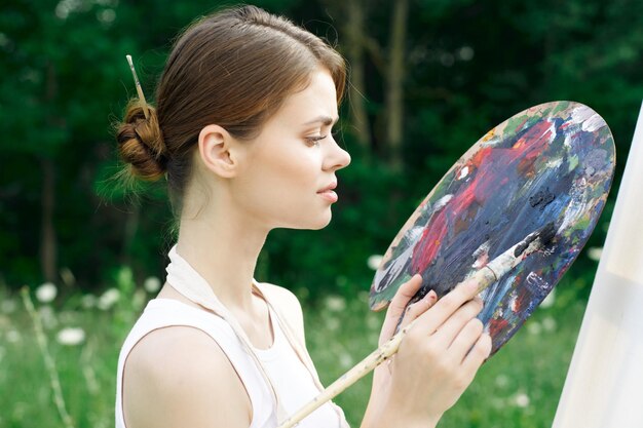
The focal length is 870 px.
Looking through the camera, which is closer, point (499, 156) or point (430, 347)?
point (430, 347)

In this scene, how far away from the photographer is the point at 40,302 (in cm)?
934

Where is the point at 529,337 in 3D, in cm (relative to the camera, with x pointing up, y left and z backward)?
(-66, -111, -464)

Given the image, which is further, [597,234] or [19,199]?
[19,199]

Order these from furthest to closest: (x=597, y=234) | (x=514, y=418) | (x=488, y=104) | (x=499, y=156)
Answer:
(x=488, y=104) > (x=597, y=234) > (x=514, y=418) > (x=499, y=156)

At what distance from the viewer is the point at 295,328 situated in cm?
171

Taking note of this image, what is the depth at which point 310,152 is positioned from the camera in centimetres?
136

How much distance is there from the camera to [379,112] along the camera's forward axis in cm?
1195

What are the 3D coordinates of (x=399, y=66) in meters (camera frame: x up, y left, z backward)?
(1.96, -1.03, -11.48)

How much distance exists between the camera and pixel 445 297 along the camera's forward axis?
1250mm

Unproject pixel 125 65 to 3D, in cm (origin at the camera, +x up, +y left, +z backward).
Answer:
(178, 233, -1035)

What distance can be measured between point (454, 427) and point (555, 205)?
7.48ft

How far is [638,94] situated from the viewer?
31.8 feet

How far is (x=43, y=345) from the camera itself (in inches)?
105

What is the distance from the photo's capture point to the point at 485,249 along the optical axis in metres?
1.37

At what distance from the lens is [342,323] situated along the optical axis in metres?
5.61

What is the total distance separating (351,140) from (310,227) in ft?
32.9

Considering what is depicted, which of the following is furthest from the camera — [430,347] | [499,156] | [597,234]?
[597,234]

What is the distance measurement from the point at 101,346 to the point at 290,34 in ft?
13.1

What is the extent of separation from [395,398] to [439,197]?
411 mm

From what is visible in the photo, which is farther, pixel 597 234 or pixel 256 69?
pixel 597 234

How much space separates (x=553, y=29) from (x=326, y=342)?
24.2 ft

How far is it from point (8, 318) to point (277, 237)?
458 cm
